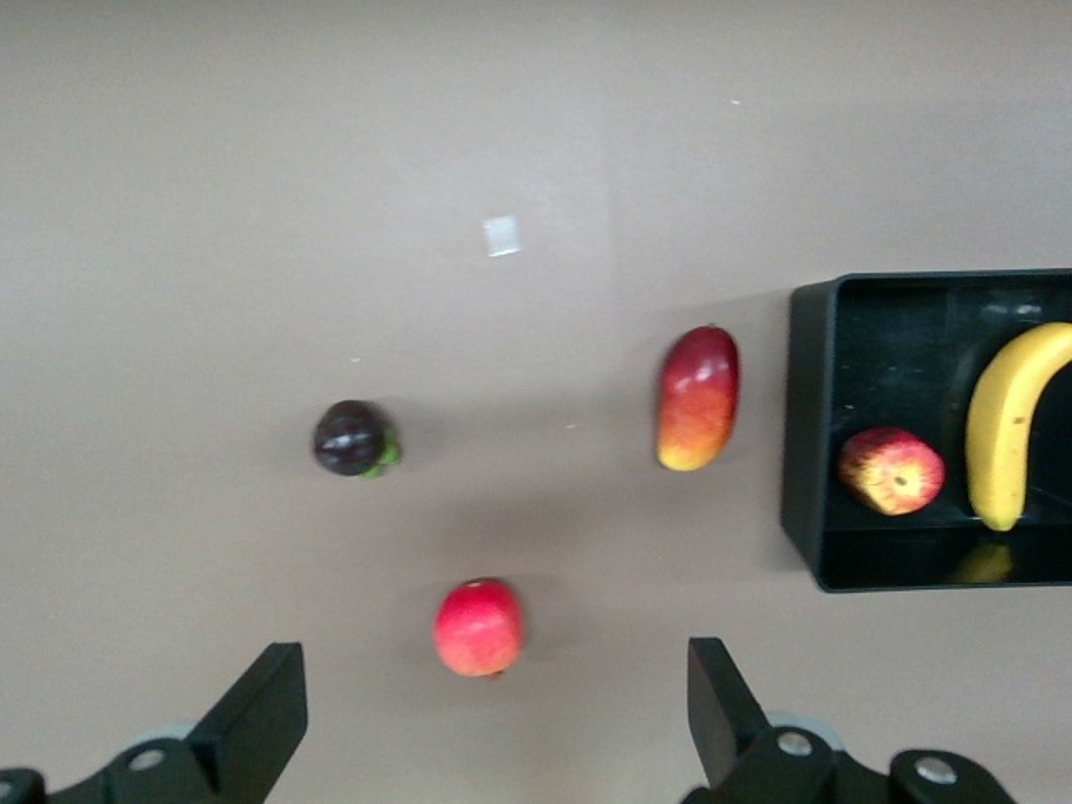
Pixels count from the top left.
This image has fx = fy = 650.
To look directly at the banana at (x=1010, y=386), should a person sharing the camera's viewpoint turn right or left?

Right.

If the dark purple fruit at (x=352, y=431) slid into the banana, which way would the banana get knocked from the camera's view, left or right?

Right.

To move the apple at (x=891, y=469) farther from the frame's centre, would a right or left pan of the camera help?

Left.

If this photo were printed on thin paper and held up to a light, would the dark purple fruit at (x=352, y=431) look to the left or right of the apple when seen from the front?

Left.

